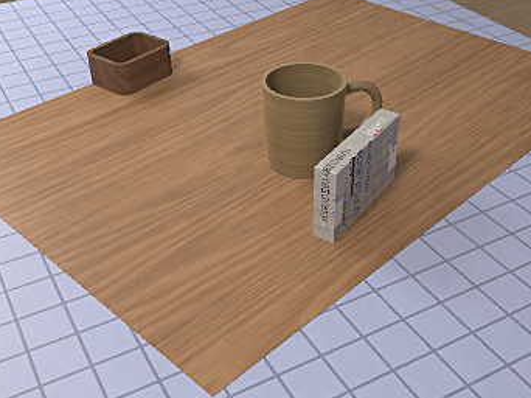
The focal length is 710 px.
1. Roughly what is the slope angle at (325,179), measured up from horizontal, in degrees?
89 degrees
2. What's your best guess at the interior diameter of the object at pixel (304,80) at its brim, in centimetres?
6.7 centimeters
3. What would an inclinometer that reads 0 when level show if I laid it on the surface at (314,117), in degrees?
88 degrees
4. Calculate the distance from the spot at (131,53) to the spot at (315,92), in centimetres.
27.7 centimeters
